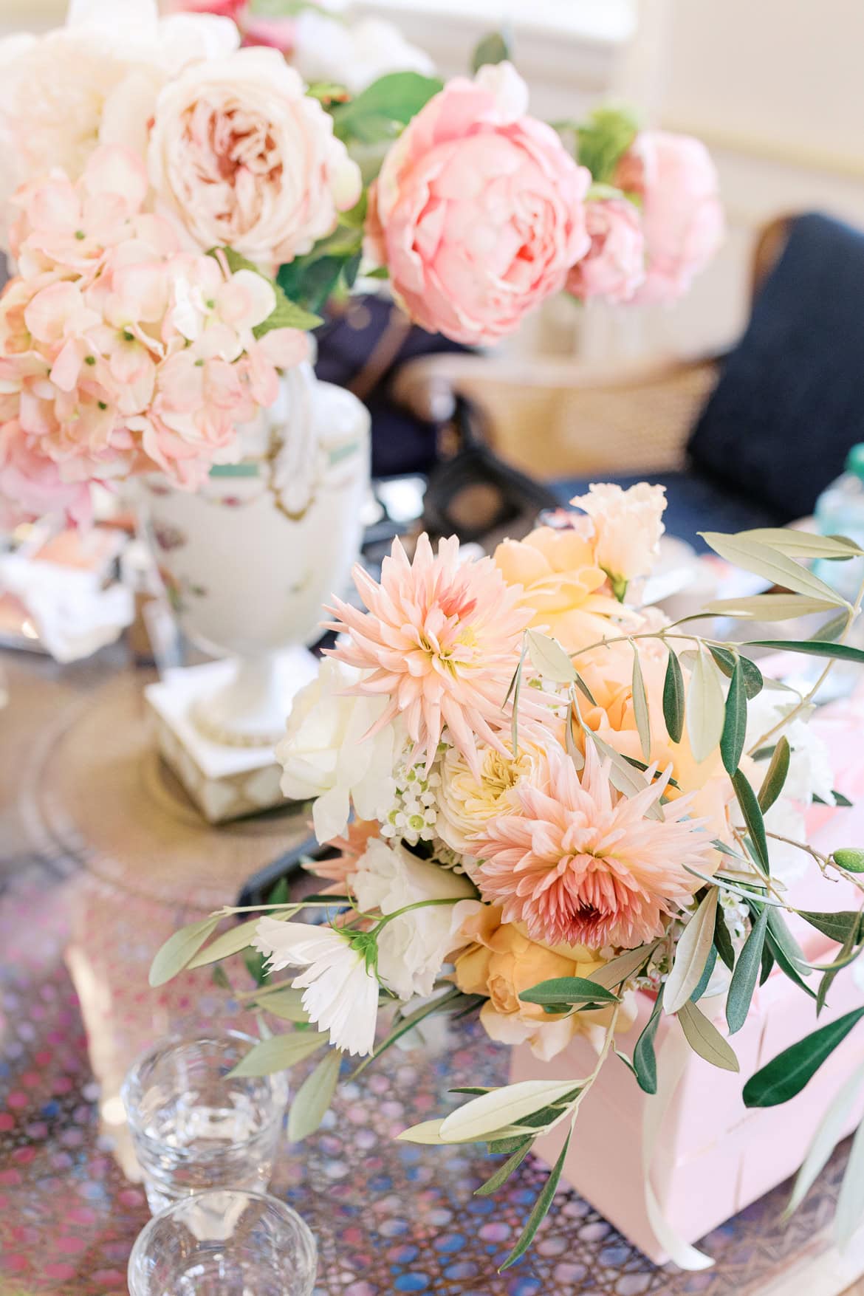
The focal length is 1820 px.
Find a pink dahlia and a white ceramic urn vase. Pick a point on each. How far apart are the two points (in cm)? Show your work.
Pink dahlia: at (437, 645), depth ≈ 72.2 cm
White ceramic urn vase: at (266, 552), depth ≈ 109.3 cm
Difference in the image plane ≈ 11.6 cm
Depth difference = 109.3 − 72.2 = 37.1 cm
Total distance = √(difference in the image plane² + depth difference²) = √(11.6² + 37.1²) = 38.9 cm
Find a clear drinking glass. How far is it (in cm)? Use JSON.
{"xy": [202, 1117], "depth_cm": 91.8}
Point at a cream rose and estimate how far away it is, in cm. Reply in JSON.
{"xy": [250, 158], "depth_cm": 90.9}
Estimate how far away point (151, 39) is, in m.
0.958
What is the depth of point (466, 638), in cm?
73.3
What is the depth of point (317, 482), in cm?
109.0
